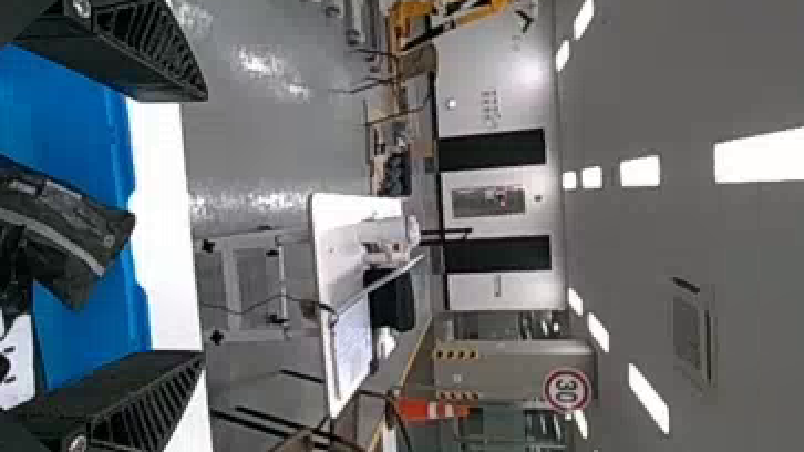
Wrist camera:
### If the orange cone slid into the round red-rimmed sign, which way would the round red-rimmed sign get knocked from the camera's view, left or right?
right

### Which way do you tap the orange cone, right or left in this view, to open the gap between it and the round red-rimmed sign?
left

